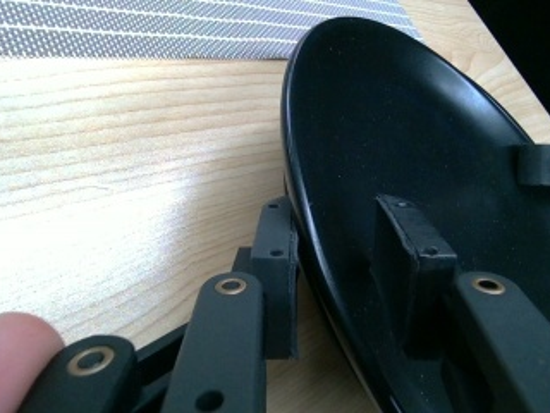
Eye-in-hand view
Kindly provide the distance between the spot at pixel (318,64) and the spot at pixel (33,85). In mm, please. 102
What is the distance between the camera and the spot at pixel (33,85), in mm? 133
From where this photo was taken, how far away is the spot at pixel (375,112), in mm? 175
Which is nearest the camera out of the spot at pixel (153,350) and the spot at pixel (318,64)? spot at pixel (153,350)
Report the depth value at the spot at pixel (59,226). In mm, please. 118
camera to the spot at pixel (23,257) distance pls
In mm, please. 110
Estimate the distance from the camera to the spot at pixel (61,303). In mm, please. 109
